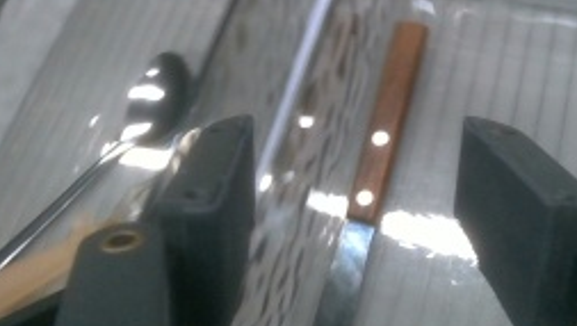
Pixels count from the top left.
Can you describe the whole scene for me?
Several utensils lie on a shiny, ridged grey surface that looks like a divided tray. A metal spoon is on the left, along with part of something pale and wooden, and a utensil with a brown wooden handle and a metal blade is nearer the middle. Dark gripper fingers reach into view from the bottom and right.

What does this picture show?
It shows a close view of dark gripper fingers over a spoon and a wooden-handled utensil in what looks like a ridged grey tray.

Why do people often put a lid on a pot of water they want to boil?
A lid keeps the heat in, so the water boils faster.

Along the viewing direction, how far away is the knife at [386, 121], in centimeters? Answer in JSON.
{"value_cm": 21.8}

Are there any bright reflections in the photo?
Yes, there are bright white glints on the spoon, the handle's rivets and the shiny surface.

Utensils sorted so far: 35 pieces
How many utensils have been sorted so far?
35 pieces have been sorted so far.

